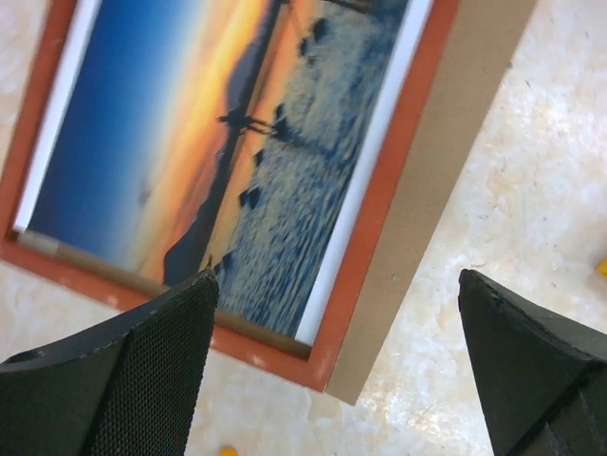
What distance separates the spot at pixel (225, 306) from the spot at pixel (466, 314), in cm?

25.6 cm.

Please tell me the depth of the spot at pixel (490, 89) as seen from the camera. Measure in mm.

311 mm.

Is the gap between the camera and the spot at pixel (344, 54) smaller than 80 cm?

Yes.

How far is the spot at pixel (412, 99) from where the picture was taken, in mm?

309 mm.

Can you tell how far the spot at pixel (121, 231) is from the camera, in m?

0.380 m.

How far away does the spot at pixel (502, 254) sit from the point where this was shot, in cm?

31.3 cm.

